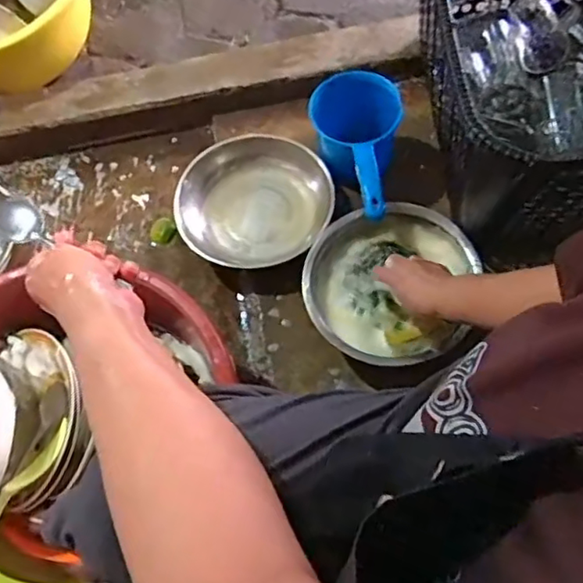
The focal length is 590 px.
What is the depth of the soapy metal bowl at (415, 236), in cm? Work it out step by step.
Opposite edges: (301, 272), (482, 272)
Actual span ≈ 25.4 cm
Span in pixels = 482 − 301 = 181 px
Depth = focal length × actual span ÷ span in pixels = 590 × 25.4 ÷ 181 = 82.8 cm
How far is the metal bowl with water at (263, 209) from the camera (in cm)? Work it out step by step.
Opposite edges: (173, 201), (335, 201)
Actual span ≈ 25.3 cm
Span in pixels = 335 − 173 = 162 px
Depth = focal length × actual span ÷ span in pixels = 590 × 25.3 ÷ 162 = 92.1 cm
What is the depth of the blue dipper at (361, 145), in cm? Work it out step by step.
Opposite edges: (391, 81), (366, 216)
Actual span ≈ 20.8 cm
Span in pixels = √((391 − 366)² + (216 − 81)²) = 137 px
Depth = focal length × actual span ÷ span in pixels = 590 × 20.8 ÷ 137 = 89.6 cm
